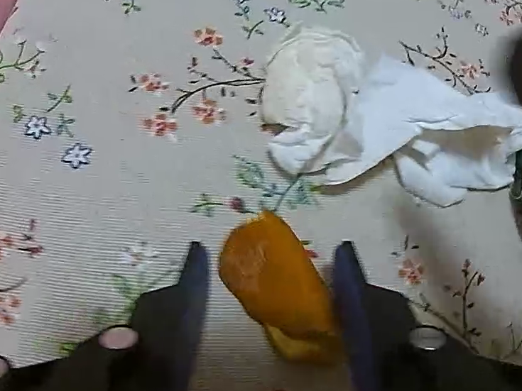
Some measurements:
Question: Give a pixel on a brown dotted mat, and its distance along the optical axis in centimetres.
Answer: not in view

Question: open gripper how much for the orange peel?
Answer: 2.4 centimeters

